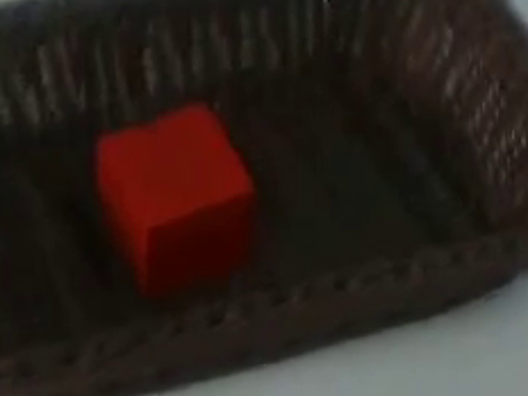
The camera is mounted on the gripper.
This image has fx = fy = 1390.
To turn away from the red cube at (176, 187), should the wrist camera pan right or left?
right
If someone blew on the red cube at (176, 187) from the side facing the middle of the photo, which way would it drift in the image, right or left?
left
